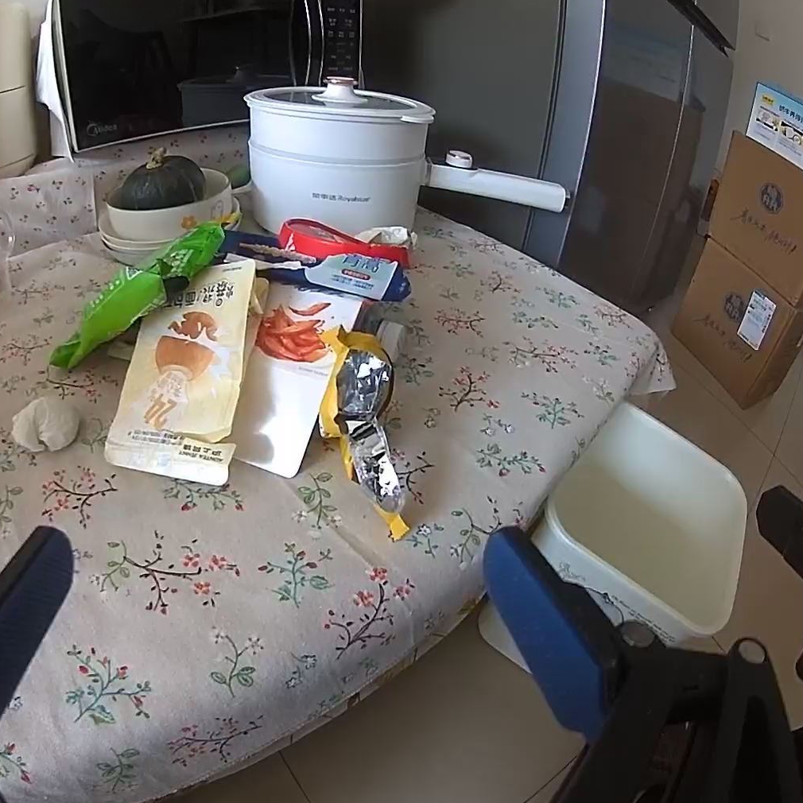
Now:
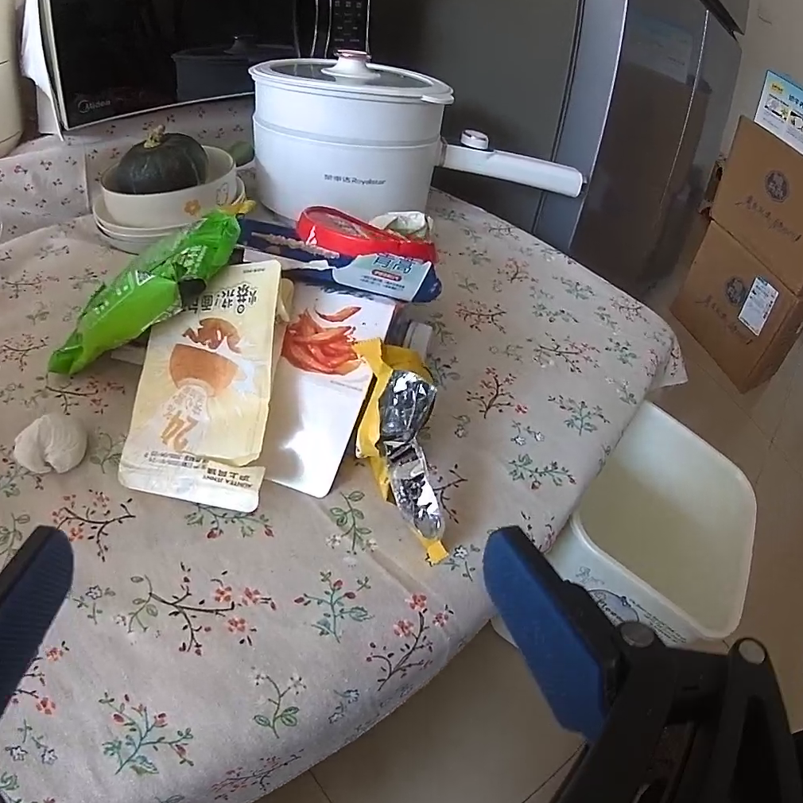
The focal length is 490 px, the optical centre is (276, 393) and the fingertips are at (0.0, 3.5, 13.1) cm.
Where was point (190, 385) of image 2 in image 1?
[172, 370]
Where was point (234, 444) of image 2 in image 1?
[208, 422]
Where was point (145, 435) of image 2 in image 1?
[129, 416]
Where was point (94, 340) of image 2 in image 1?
[89, 333]
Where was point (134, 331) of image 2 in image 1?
[124, 324]
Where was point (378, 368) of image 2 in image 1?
[338, 350]
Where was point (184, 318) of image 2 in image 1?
[169, 312]
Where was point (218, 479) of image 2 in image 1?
[192, 454]
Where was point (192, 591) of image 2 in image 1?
[162, 556]
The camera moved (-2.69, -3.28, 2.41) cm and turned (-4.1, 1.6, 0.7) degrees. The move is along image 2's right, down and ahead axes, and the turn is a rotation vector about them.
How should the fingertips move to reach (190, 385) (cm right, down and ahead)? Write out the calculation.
Same point in image 1: (172, 370)
Lens distortion: small
Corrected for the turn = (172, 370) rotated by (4.1, -1.6, -0.7) degrees = (156, 336)
Disparity in y = 336 − 385 = -49 px
Pixels from centre = 336 − 393 = -57 px
Depth = (focal length × move down − pixels from centre × move ahead) / disparity = (490 × (-3.28) − (-57) × 2.41) / (-49) = (-1607.2 − (-137.37)) / (-49) = -1469.83 / (-49) = 30.0 cm
Right of the camera = (x − centre x) × depth / focal length = (190 − 276) × 30.0 / 490 = -5.3 cm
Down from the camera = (y − centre y) × depth / focal length = (385 − 393) × 30.0 / 490 = -0.5 cm
From the fingertips = (right, down, depth) − fingertips = (-5.3, -0.5, 30.0) − (0.0, 3.5, 13.1) = (-5.3, -4.0, 16.9) cm
Between the fingers? no
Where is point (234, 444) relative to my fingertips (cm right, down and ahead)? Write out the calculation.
Same point in image 1: (208, 422)
Lens distortion: small
Corrected for the turn = (208, 422) rotated by (4.1, -1.6, -0.7) degrees = (194, 388)
Disparity in y = 388 − 444 = -56 px
Pixels from centre = 388 − 393 = -5 px
Depth = (focal length × move down − pixels from centre × move ahead) / disparity = (490 × (-3.28) − (-5) × 2.41) / (-56) = (-1607.2 − (-12.05)) / (-56) = -1595.15 / (-56) = 28.5 cm
Right of the camera = (x − centre x) × depth / focal length = (234 − 276) × 28.5 / 490 = -2.4 cm
Down from the camera = (y − centre y) × depth / focal length = (444 − 393) × 28.5 / 490 = 3.0 cm
From the fingertips = (right, down, depth) − fingertips = (-2.4, 3.0, 28.5) − (0.0, 3.5, 13.1) = (-2.4, -0.5, 15.4) cm
Between the fingers? no
